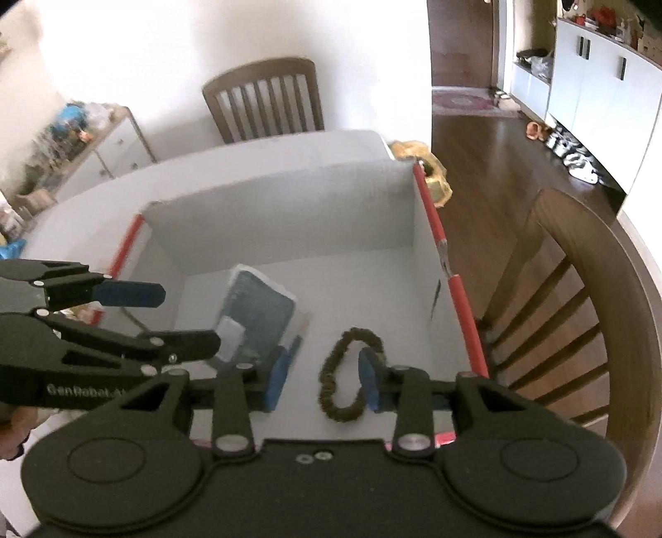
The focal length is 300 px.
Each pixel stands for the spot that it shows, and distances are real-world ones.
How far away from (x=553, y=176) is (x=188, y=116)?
201.2cm

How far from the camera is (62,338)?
94 millimetres

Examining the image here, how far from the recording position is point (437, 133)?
5.872 ft

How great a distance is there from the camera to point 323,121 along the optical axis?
107.7 centimetres

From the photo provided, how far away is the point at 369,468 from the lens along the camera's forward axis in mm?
50

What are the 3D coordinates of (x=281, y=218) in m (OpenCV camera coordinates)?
(-0.041, -0.062, 0.292)

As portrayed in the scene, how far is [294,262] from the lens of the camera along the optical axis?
335 millimetres

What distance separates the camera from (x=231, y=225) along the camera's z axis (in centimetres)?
29.7

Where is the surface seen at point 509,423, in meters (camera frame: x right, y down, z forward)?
(0.043, 0.033, 0.057)

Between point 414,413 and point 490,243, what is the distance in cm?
135.6

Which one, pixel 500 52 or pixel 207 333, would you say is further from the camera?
pixel 500 52

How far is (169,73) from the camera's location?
917mm

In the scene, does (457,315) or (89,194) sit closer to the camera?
(457,315)

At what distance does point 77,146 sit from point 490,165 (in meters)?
2.088

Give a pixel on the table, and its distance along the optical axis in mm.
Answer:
[289, 150], 489 mm

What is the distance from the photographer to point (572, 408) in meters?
0.702

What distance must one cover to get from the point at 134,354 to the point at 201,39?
1.244m

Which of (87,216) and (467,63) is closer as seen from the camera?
(87,216)
